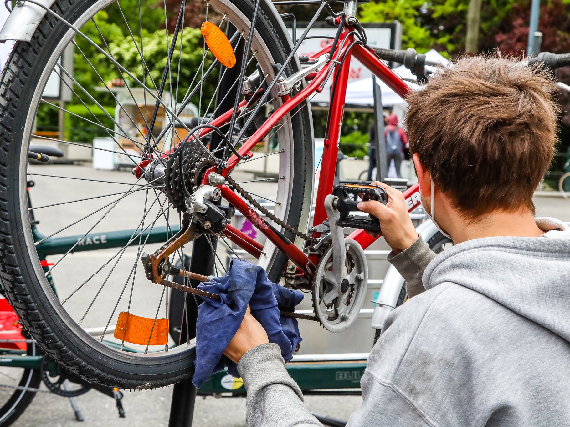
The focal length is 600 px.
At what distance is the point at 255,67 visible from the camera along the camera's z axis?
1.91 meters

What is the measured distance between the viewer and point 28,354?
2.68 m

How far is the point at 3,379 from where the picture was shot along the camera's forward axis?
10.8 ft

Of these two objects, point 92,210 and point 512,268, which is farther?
point 92,210

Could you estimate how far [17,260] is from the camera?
1.25 meters

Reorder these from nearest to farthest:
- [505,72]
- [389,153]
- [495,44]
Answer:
[505,72] → [389,153] → [495,44]

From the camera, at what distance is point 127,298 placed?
4678mm

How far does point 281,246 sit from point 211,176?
40 cm

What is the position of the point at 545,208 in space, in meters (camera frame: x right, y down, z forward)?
(5.43, -0.09, 12.50)

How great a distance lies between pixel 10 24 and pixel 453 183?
92 centimetres

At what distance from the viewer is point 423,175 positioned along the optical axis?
1.18 metres

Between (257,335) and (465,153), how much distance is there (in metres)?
0.56

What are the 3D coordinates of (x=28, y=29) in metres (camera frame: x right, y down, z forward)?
(-0.51, -0.37, 1.19)

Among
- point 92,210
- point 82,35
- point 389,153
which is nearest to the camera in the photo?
point 82,35

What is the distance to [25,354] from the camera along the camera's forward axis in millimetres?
2686

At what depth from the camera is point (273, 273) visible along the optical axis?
1836mm

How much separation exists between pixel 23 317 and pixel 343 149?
1556 centimetres

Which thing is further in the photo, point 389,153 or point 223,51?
point 389,153

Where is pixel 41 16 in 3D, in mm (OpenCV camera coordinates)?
(-492, -399, 1200)

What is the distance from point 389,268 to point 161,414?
1.39 meters

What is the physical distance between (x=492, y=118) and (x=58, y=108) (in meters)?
1.09

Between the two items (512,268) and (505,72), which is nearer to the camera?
(512,268)

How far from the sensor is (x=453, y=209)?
1127 mm
